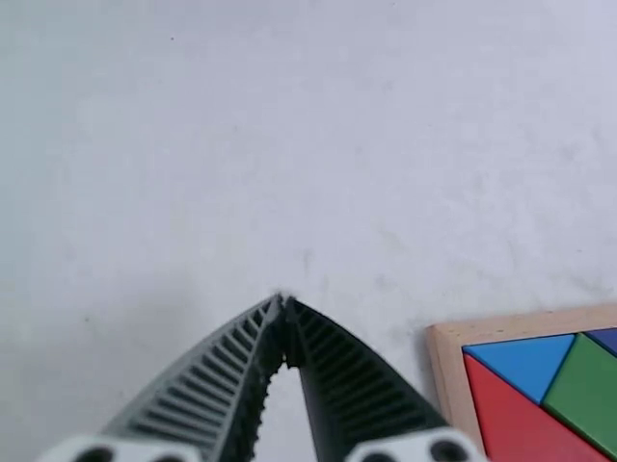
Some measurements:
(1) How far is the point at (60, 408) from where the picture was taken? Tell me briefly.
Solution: Roughly 15.9 centimetres.
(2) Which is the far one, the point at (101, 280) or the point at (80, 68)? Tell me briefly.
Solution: Probably the point at (80, 68).
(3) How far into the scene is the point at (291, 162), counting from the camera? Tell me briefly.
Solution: 20.5 centimetres, roughly.
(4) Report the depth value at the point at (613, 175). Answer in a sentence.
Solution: I'd estimate 21.4 centimetres.
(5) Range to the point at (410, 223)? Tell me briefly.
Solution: Depth: 19.7 centimetres.
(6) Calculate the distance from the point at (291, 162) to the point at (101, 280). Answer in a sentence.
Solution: They're about 9.7 centimetres apart.
